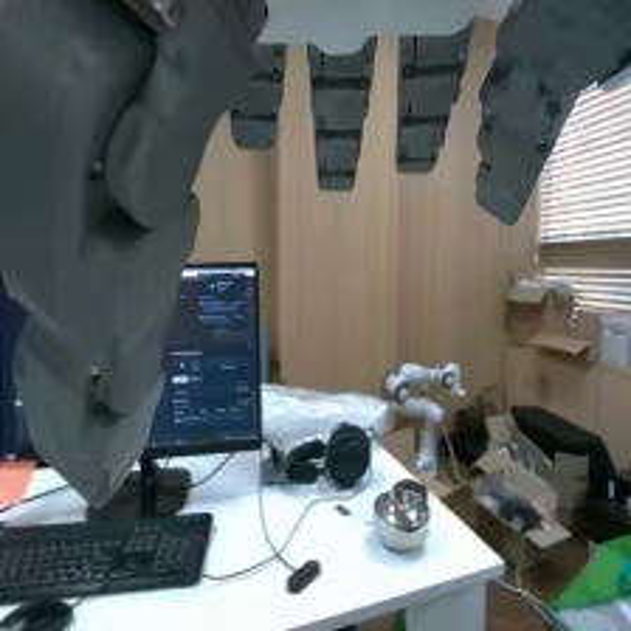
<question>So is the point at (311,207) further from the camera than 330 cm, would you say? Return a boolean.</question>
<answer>False</answer>
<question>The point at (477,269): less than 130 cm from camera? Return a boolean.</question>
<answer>False</answer>
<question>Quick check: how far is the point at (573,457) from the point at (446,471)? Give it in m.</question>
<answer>~0.95 m.</answer>
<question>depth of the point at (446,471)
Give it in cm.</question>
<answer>~283 cm.</answer>
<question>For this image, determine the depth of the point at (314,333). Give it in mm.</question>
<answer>~2466 mm.</answer>
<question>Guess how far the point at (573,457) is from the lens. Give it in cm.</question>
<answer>~203 cm.</answer>
